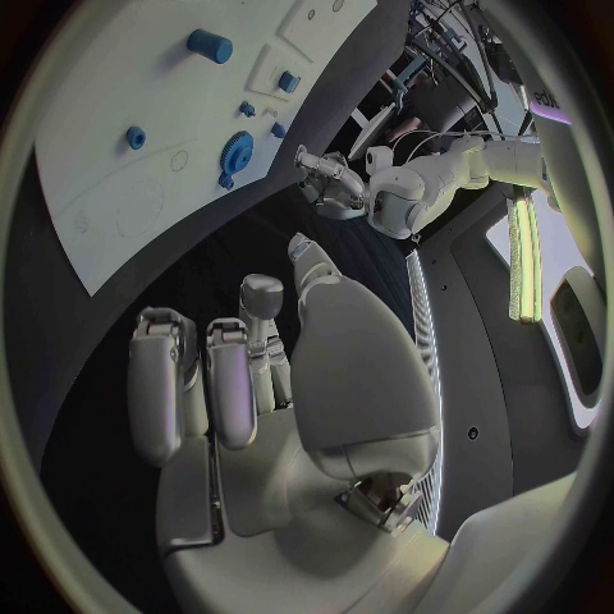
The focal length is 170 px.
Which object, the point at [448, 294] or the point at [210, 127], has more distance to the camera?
point at [448, 294]
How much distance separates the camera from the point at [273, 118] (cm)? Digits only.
22.3
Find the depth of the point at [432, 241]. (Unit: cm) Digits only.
203.3
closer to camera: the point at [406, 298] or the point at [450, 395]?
point at [450, 395]
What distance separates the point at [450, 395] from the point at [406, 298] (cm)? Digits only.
103.1
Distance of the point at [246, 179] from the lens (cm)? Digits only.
30.8
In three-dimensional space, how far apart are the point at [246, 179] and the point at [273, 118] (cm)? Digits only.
11.7
